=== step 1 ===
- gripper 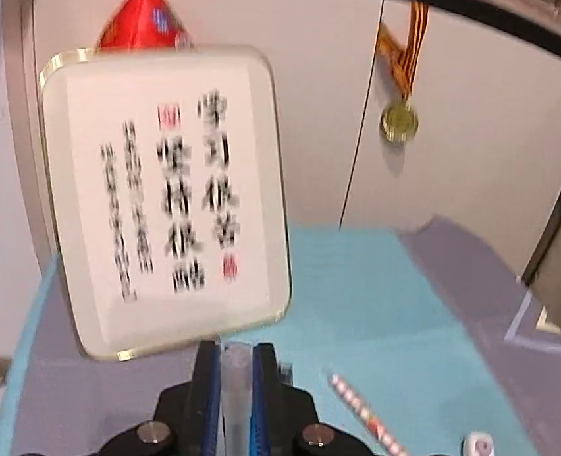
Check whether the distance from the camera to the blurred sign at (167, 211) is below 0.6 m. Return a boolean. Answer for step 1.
true

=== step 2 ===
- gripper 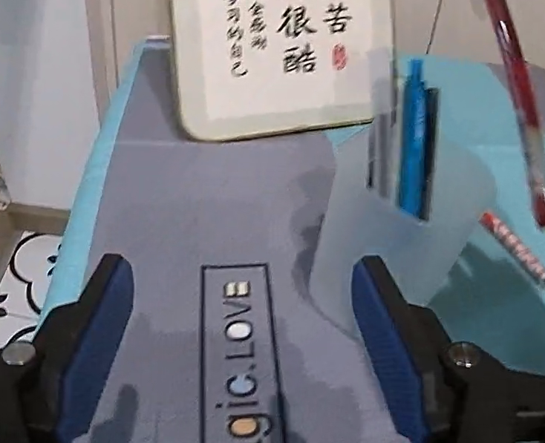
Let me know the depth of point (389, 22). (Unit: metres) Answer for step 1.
0.551

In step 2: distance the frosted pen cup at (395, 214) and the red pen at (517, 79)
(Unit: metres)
0.072

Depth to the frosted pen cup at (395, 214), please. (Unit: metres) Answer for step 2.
0.175

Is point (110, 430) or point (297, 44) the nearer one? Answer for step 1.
point (110, 430)

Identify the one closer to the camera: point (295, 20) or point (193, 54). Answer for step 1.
point (193, 54)

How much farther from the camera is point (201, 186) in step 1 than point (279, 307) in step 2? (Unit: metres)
0.068

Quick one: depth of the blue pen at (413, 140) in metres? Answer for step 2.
0.202

